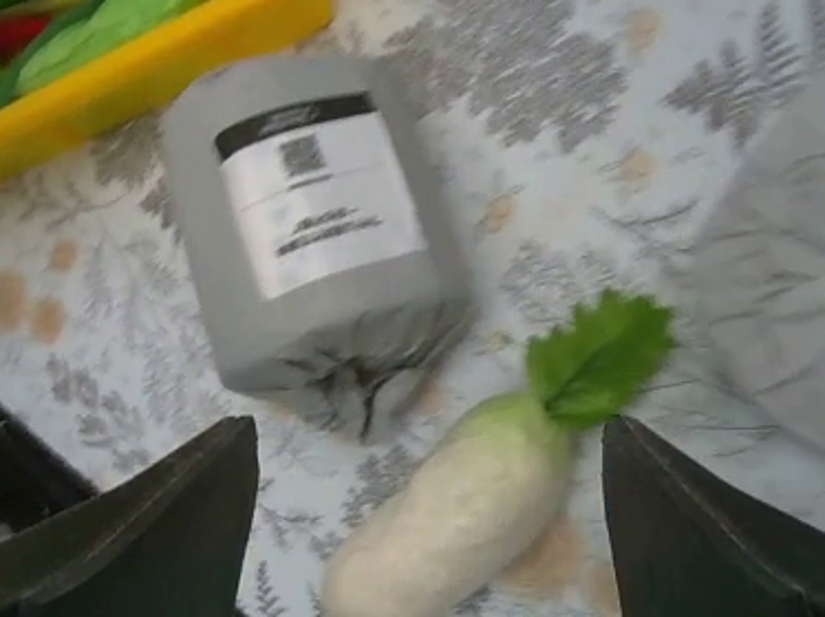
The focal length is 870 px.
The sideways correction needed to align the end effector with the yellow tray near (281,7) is 7 centimeters left.
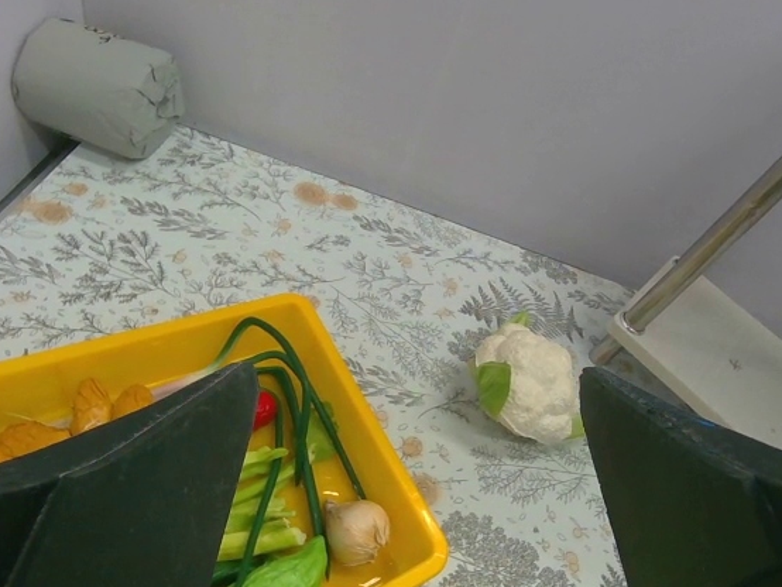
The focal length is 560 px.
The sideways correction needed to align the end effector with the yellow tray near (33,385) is 26 centimeters left.
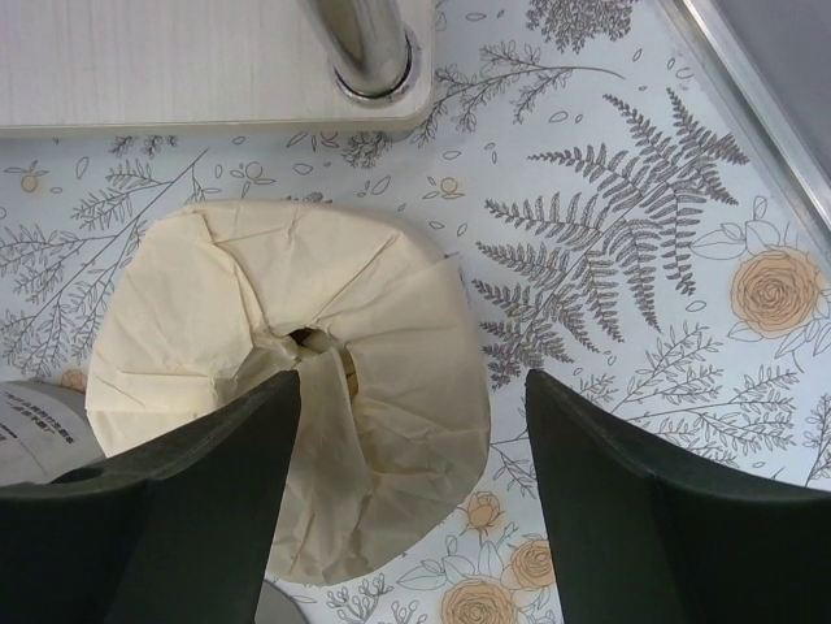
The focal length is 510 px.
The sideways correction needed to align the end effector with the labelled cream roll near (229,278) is 6 centimeters left.
